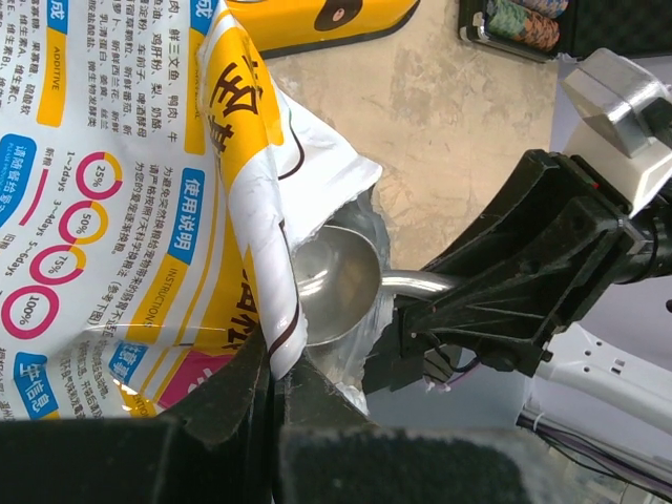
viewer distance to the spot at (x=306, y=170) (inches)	6.6
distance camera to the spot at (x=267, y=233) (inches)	4.3
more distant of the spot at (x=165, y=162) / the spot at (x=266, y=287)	spot at (x=165, y=162)
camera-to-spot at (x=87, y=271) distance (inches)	5.9
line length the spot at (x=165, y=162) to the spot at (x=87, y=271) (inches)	1.8
